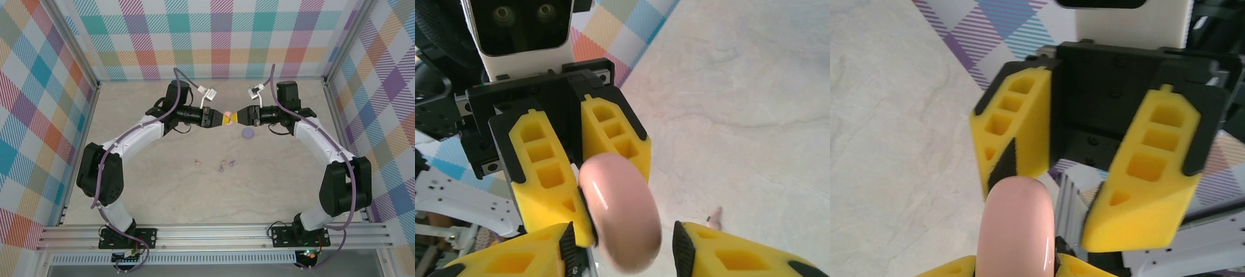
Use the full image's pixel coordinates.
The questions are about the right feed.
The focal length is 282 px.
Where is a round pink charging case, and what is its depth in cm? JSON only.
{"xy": [1016, 237], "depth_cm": 6.5}
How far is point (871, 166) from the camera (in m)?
0.332
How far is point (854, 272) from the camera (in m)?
0.273
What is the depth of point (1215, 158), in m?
0.638
